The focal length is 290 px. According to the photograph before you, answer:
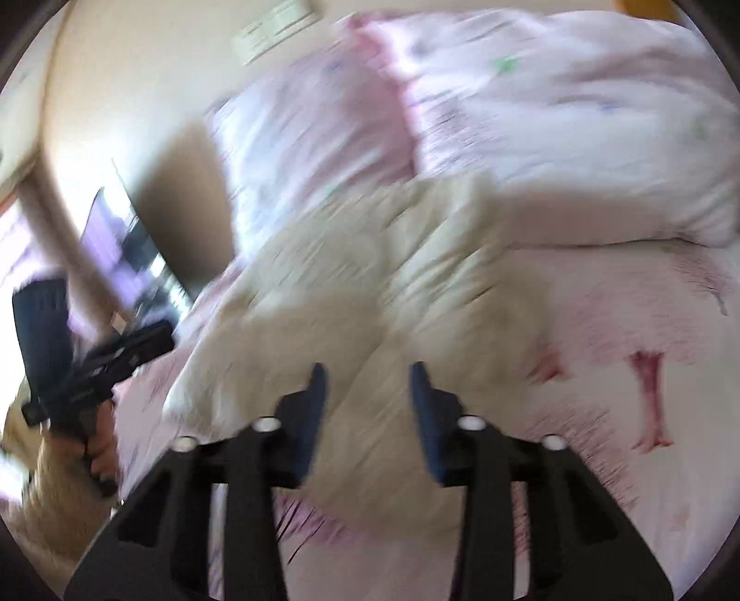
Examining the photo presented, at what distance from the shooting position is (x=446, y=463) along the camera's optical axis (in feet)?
0.21

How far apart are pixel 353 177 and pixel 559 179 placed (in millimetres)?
287

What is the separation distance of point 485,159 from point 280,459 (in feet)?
1.20

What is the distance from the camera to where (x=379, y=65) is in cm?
30.5

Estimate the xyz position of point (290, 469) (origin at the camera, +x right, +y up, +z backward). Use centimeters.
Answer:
(-2.0, -4.2, -6.2)

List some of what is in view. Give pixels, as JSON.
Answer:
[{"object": "jacket", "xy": [352, 287]}, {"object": "dark screen", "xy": [129, 240]}]

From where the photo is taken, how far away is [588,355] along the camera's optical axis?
0.580ft

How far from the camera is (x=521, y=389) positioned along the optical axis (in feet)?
0.58

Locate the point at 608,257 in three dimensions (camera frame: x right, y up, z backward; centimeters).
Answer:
(28.5, 5.4, -24.6)

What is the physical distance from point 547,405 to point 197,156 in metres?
0.88

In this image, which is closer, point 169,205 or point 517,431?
point 517,431

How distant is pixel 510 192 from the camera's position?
0.31 meters

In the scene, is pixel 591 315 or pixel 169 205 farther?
pixel 169 205

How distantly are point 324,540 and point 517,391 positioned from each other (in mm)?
168

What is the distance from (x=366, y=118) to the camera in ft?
1.15

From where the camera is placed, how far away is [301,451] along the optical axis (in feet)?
0.23

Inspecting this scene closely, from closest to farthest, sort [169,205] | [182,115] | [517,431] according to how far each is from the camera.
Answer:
[517,431] < [182,115] < [169,205]

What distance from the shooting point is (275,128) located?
0.40 m
